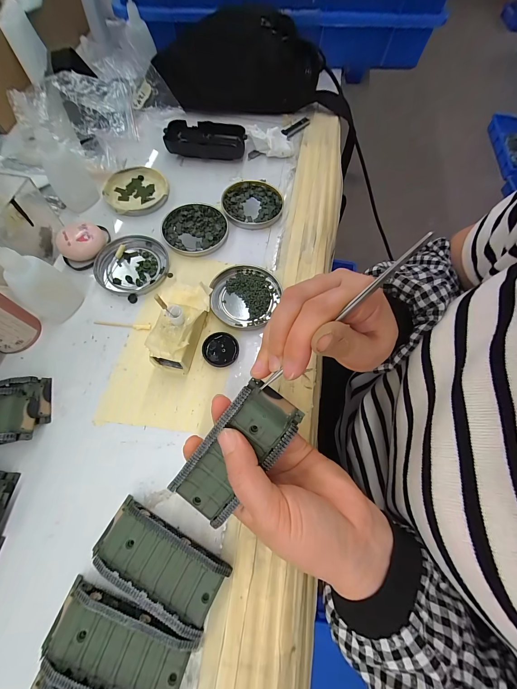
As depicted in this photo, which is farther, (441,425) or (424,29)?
(424,29)

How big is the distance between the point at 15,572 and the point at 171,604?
0.401 ft

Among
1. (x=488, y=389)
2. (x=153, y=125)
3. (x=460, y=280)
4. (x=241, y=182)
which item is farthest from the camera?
(x=153, y=125)

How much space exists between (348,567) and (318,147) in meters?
0.496

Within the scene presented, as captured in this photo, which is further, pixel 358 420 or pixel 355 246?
pixel 355 246

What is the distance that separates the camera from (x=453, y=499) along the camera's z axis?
16.3 centimetres

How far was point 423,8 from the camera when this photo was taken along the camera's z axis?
448 mm

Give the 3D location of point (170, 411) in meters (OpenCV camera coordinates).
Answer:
(-0.082, 0.062, 0.251)

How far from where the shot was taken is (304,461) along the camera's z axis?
195 millimetres

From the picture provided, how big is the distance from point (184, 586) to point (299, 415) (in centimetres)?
14.9

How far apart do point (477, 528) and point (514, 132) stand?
8.490 ft

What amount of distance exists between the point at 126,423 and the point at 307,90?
575 mm

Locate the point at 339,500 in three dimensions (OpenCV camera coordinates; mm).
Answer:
(52, 99, 173)

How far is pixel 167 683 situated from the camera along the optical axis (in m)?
0.175

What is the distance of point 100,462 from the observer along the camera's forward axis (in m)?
0.233

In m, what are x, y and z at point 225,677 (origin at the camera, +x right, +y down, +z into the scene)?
(-0.022, 0.220, 0.180)

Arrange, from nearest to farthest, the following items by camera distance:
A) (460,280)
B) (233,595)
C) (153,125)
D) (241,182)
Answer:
(233,595) < (460,280) < (241,182) < (153,125)

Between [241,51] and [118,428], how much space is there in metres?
0.511

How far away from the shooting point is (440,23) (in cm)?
47.2

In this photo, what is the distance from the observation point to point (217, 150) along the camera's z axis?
0.380 m

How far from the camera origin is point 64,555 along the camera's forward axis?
0.679 feet

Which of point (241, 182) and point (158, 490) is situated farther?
point (241, 182)

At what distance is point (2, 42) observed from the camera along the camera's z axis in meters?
0.368
